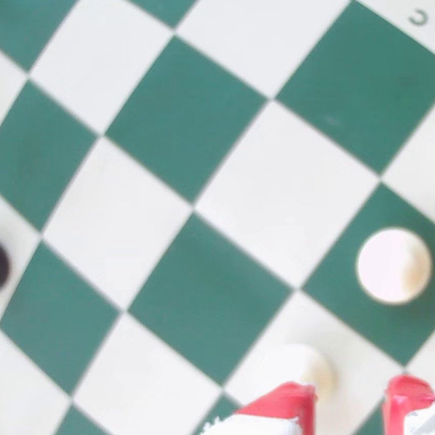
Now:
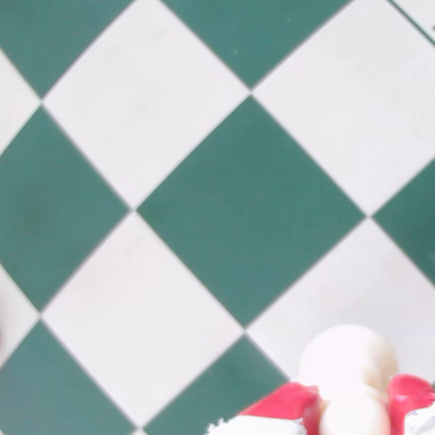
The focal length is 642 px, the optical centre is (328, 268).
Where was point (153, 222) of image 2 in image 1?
[117, 141]
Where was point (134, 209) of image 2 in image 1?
[102, 134]
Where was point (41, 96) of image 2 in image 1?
[27, 72]
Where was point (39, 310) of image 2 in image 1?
[40, 231]
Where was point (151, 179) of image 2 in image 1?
[111, 109]
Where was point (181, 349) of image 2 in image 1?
[148, 233]
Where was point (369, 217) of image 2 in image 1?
[271, 99]
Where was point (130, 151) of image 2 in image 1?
[94, 94]
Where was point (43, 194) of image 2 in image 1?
[35, 141]
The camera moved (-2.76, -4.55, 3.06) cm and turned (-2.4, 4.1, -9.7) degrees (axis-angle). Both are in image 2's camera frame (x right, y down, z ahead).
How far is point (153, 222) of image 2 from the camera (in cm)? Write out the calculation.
Match in image 1: (117, 141)
Lens distortion: too large to triangulate
Estimated depth ≈ 13.8 cm
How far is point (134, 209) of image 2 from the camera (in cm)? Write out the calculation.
Match in image 1: (102, 134)
Lens distortion: too large to triangulate
Estimated depth ≈ 13.8 cm
